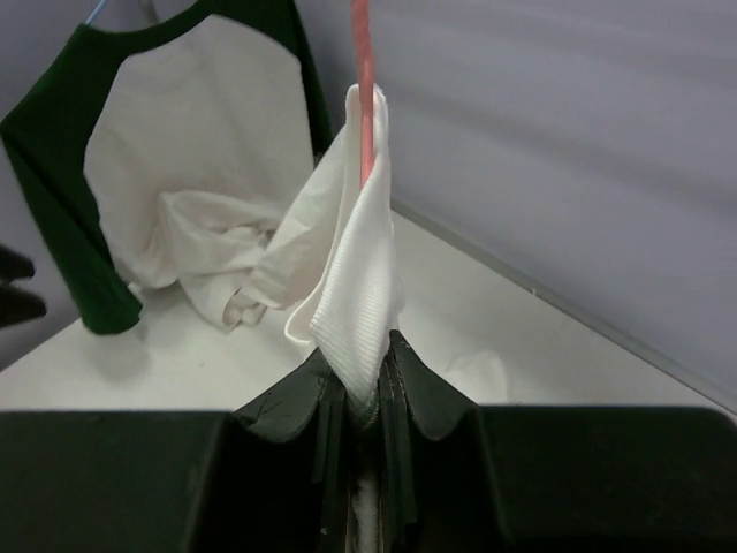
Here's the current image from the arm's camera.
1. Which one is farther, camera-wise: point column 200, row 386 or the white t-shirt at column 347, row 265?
My answer is point column 200, row 386.
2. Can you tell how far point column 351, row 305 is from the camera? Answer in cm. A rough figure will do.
11 centimetres from the camera.
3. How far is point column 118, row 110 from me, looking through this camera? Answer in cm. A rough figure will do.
Depth: 52 centimetres.
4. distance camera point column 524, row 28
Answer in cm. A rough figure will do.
Maybe 48 centimetres.
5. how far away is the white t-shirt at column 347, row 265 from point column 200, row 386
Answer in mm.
Just about 584 millimetres.
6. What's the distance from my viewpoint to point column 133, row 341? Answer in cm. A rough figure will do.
68 centimetres or so.
